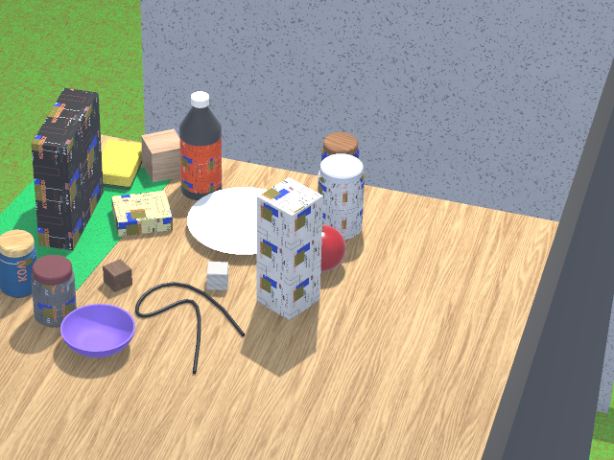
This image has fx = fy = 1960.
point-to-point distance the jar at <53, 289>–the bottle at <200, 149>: 0.4 metres.
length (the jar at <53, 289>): 0.1 metres.
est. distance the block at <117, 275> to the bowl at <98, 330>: 0.1 metres.
